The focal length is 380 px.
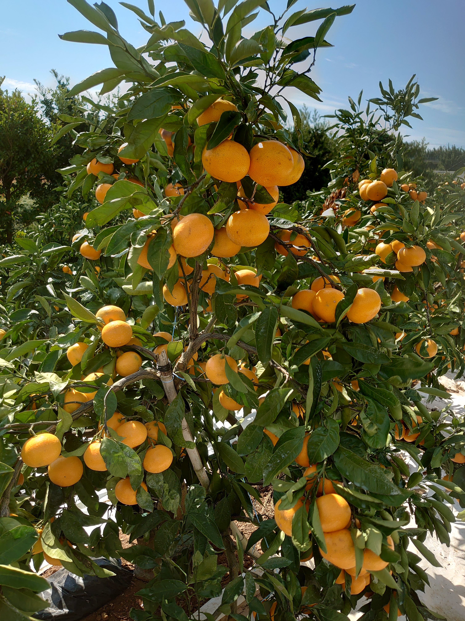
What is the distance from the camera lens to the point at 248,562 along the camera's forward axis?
1.25 m

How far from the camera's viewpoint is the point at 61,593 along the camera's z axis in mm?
1107

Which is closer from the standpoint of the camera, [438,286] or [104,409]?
[104,409]

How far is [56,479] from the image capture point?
0.63m

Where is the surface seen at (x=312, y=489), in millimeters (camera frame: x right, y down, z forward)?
(99, 221, 469)

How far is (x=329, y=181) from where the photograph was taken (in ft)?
19.0

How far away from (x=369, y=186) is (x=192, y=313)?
1029 mm

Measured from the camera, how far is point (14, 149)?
488 cm

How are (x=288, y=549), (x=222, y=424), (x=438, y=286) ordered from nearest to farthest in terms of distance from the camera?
1. (x=288, y=549)
2. (x=222, y=424)
3. (x=438, y=286)

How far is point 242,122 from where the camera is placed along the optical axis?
17.9 inches

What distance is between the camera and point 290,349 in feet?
1.79

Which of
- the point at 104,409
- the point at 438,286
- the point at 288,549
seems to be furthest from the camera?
the point at 438,286

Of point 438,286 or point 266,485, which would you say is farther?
point 438,286

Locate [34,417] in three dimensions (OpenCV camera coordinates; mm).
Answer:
(-318, 172, 607)

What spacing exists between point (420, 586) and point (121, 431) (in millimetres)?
658

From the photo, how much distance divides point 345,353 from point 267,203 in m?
0.23

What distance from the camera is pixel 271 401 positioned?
497 mm

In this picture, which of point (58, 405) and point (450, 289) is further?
point (450, 289)

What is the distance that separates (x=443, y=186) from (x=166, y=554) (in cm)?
274

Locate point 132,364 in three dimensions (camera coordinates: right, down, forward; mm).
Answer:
(-181, 97, 682)

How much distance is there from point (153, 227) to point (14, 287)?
0.86 m

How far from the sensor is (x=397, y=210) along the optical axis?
1.36m

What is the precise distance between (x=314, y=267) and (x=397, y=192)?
0.86m
